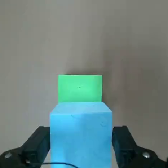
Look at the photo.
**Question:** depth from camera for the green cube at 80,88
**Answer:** Maybe 19.7 cm.

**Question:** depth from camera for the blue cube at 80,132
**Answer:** Maybe 13.2 cm.

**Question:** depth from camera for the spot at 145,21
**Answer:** Maybe 24.3 cm.

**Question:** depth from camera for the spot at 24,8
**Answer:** Maybe 25.1 cm.

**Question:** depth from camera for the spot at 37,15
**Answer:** Maybe 25.1 cm.

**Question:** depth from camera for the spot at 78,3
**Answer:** Maybe 24.7 cm.

